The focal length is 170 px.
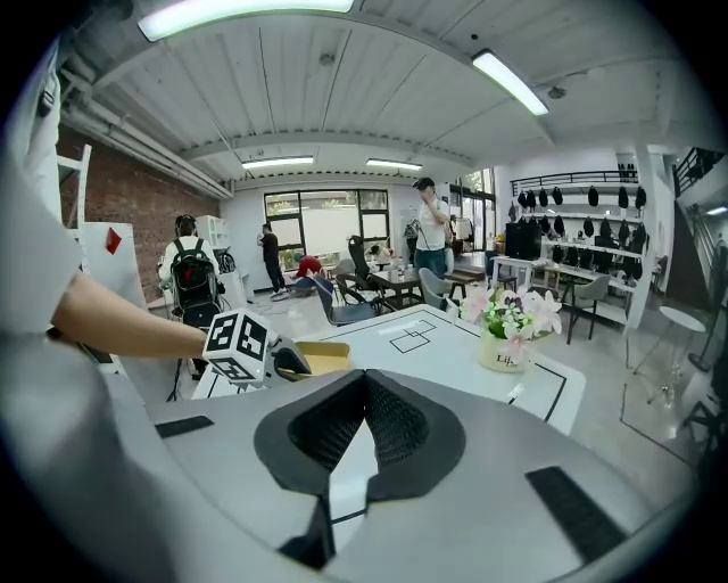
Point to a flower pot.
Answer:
(501, 344)

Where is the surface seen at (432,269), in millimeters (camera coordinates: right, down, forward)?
(826, -228, 2019)

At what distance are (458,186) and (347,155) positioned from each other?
4293 millimetres

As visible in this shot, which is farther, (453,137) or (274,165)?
(274,165)

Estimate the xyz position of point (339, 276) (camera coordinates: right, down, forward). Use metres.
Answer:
(-0.314, -0.144, 2.077)

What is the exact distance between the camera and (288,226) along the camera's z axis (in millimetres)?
4267

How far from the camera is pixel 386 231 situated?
5.077m

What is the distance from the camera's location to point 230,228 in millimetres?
3609

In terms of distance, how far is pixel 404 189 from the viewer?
4.711m

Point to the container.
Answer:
[324,358]

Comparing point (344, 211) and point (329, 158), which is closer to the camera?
point (329, 158)

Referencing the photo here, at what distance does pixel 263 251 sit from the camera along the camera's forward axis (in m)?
3.369

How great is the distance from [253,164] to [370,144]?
200.1 cm

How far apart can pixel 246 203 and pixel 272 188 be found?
0.775m

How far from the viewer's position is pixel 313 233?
4.515 metres

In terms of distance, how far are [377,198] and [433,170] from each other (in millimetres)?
1771

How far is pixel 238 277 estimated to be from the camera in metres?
3.087

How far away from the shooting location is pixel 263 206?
379.5 centimetres

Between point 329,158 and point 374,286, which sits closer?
point 374,286
